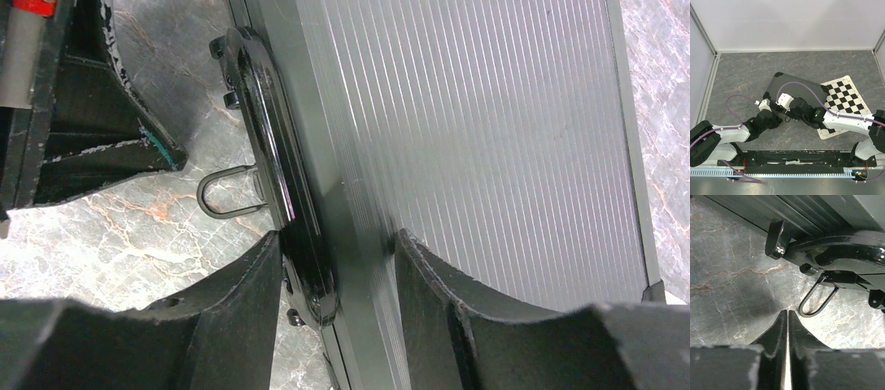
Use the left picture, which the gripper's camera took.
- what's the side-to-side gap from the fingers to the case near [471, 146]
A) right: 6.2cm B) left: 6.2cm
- A)
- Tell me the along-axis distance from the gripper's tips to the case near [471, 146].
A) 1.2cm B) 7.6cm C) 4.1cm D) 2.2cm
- C)
